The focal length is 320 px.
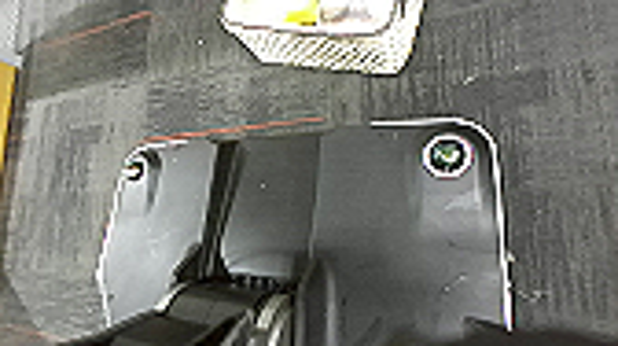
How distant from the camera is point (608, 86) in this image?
57.3cm

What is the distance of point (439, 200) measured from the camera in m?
0.395

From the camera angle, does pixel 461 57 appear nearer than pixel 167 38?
Yes

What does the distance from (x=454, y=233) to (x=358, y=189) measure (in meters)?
0.130

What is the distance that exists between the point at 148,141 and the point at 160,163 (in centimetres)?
46.3

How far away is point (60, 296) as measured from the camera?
106.4cm

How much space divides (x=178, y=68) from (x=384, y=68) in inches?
25.34

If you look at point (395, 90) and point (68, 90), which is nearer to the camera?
point (395, 90)

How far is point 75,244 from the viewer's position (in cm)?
107.0

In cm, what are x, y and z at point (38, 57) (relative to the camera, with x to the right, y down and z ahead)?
(-107.5, -48.9, 130.8)

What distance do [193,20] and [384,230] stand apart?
36.19 inches

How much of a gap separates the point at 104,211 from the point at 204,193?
700 millimetres

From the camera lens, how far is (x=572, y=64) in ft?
1.964

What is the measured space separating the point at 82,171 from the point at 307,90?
0.851 metres

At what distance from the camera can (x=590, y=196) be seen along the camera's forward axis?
0.564 metres

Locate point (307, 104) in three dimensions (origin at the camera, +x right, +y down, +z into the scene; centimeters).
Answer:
(1.8, -17.8, 80.7)

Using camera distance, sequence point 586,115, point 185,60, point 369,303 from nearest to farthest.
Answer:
point 369,303 < point 586,115 < point 185,60

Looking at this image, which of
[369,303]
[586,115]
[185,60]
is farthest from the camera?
[185,60]

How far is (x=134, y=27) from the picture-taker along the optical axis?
1103 mm

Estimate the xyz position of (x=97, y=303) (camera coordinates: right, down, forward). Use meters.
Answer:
(-0.629, 0.396, 0.989)

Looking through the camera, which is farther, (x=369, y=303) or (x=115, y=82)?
(x=115, y=82)

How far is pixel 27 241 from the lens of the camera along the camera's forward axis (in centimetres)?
117.4

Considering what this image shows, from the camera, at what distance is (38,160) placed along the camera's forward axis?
1215mm
